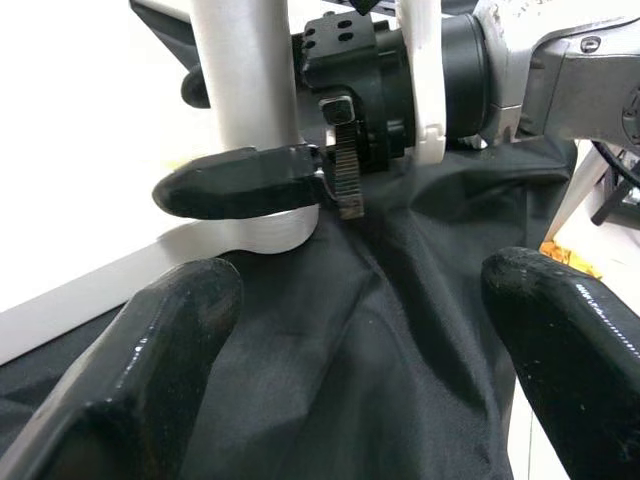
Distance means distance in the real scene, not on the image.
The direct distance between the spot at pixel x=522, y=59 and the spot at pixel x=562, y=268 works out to 94 mm.
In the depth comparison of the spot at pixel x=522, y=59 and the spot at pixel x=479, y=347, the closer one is the spot at pixel x=522, y=59.
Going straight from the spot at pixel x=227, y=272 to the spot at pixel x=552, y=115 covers 134 mm.
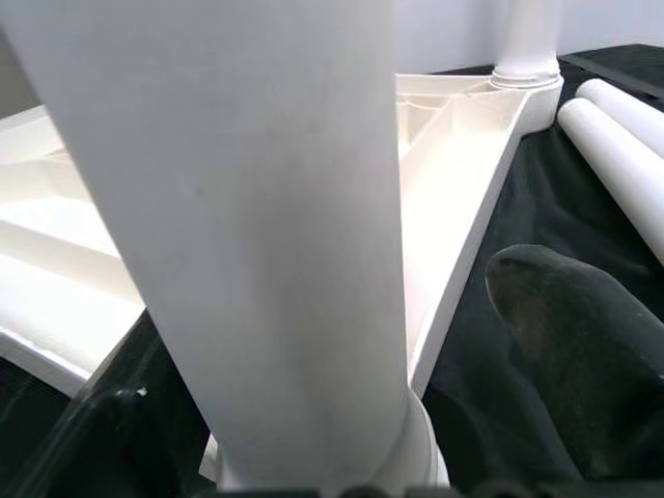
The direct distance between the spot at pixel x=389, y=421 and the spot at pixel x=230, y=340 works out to 31 mm.
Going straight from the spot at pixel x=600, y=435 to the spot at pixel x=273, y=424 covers 50 mm.
